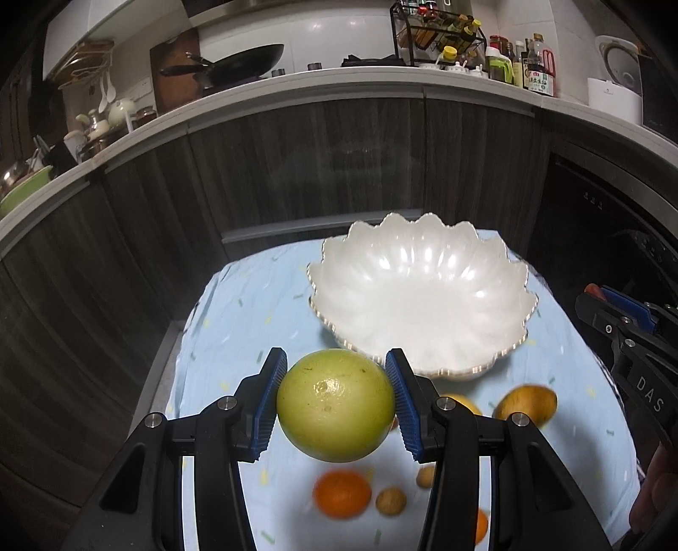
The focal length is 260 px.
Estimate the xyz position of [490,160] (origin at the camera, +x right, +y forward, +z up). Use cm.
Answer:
(42.4, 56.0, 35.1)

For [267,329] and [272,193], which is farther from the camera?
[272,193]

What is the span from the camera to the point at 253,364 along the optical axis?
29.3 cm

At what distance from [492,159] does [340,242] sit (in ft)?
1.795

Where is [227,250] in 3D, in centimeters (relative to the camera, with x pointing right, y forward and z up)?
(-32.5, 73.2, 11.6)

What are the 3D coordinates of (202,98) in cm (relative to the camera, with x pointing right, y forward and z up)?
(-30.8, 42.5, 44.0)

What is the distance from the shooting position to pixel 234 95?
1.417ft

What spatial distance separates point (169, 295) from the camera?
84.9cm

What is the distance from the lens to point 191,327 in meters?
0.339

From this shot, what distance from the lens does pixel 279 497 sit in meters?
0.175

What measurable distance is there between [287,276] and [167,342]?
0.809 metres

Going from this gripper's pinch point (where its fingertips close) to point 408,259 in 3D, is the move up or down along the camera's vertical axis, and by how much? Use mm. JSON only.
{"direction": "up", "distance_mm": 80}

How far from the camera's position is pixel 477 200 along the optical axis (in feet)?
2.113

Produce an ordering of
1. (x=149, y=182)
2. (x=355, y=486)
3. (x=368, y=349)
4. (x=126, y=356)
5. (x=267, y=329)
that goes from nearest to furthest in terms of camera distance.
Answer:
(x=355, y=486)
(x=368, y=349)
(x=267, y=329)
(x=149, y=182)
(x=126, y=356)

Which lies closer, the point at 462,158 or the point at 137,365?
the point at 462,158

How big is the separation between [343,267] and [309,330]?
0.100m

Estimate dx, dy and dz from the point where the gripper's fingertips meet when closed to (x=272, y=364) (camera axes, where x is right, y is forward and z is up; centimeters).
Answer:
(-2.5, -3.3, 0.5)

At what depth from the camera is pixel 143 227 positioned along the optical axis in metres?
0.653

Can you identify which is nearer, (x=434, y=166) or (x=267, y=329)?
(x=267, y=329)

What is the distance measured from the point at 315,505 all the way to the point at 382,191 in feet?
2.164

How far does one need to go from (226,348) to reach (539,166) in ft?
2.963

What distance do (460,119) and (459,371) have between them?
0.612 metres

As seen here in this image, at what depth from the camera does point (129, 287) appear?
696mm

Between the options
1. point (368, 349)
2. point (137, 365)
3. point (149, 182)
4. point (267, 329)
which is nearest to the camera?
point (368, 349)

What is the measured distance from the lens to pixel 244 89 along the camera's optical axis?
426mm

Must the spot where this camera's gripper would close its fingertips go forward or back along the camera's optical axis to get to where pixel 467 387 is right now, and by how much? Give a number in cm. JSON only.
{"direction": "forward", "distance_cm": 11.1}

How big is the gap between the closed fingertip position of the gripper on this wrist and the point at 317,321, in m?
0.212
